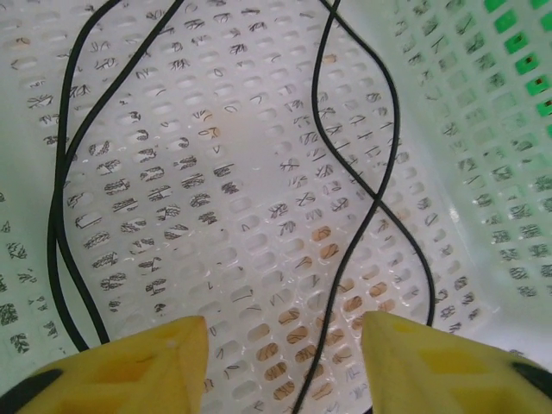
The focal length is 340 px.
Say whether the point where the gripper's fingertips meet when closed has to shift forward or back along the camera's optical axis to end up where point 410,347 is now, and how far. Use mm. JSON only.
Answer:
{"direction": "back", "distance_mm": 22}

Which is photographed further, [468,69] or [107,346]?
[468,69]

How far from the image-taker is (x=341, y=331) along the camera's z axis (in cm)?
16.1

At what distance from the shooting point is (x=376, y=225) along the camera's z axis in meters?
0.175

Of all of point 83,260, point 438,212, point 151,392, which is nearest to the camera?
point 151,392

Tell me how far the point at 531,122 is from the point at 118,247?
19.1 cm

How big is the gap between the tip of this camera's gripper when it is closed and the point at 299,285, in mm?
67

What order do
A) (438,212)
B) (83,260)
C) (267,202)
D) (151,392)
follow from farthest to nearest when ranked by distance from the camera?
(438,212) → (267,202) → (83,260) → (151,392)

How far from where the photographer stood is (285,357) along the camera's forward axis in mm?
153

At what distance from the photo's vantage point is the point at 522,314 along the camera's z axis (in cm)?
17.5

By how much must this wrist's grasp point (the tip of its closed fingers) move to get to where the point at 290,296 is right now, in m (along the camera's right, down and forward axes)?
(0.003, 0.007, 0.064)

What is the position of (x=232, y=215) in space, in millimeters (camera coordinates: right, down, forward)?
(-22, 4, 158)

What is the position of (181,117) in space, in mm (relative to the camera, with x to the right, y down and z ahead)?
(-46, -43, 160)

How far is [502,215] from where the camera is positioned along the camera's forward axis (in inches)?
6.79

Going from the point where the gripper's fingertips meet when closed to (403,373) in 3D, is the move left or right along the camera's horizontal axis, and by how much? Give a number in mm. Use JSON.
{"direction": "right", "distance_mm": 22}

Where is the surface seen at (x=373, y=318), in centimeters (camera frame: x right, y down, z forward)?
(2.4, 2.8, 8.5)

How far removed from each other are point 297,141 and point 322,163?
17mm

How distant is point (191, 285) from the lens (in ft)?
0.486

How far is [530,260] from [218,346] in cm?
15.9

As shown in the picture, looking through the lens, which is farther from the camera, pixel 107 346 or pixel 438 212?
pixel 438 212

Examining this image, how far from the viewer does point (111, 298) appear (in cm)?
13.9

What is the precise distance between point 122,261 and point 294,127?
0.103 metres

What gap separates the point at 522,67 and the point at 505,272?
102 mm

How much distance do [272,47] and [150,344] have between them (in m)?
0.157

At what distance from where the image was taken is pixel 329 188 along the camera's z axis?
0.172m

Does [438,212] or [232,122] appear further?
[438,212]

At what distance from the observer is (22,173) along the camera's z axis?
0.445 ft
